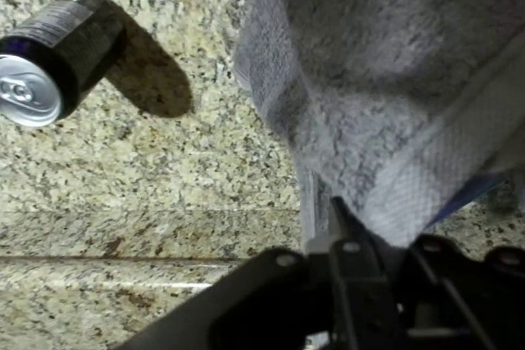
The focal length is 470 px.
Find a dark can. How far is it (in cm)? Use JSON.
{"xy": [43, 60], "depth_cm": 31.2}
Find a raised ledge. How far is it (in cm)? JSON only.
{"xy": [82, 272], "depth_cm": 47.5}
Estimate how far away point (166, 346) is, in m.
0.089
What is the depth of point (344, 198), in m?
0.142
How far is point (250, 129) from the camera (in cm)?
46.8
